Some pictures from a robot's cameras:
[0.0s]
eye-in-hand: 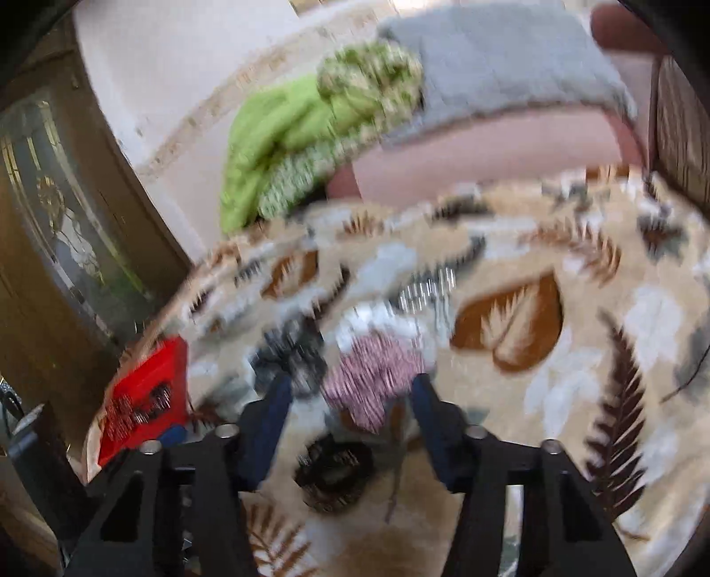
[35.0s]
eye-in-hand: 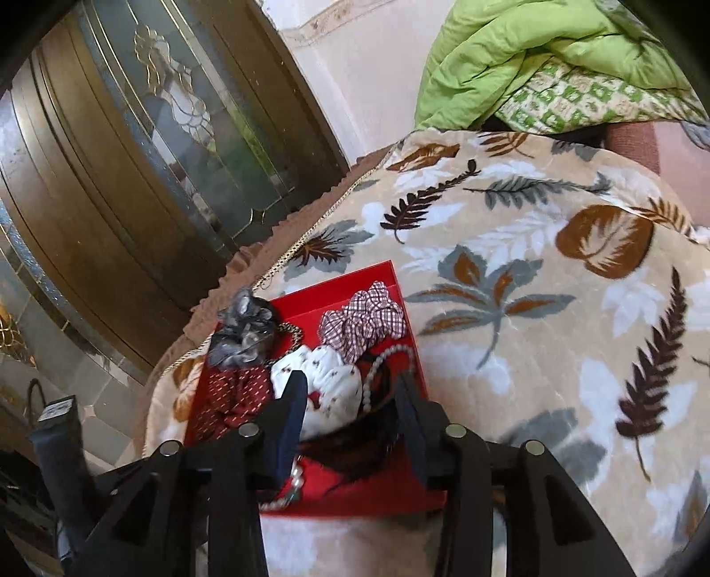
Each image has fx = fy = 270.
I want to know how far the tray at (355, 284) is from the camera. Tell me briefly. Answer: The camera is 30.4 centimetres from the tray at (355, 284).
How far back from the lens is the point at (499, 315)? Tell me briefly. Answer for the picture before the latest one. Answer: Somewhere near 27.0 centimetres.
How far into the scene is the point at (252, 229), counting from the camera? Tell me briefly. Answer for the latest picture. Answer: Roughly 80.4 centimetres.
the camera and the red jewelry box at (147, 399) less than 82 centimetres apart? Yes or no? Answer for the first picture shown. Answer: Yes.
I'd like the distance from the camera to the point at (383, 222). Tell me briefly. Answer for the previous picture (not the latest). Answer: Approximately 50.6 centimetres.
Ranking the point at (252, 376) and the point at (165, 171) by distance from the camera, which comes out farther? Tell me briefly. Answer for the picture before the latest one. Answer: The point at (165, 171) is further.
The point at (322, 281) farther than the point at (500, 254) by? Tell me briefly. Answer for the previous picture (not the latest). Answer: by 13.7 centimetres
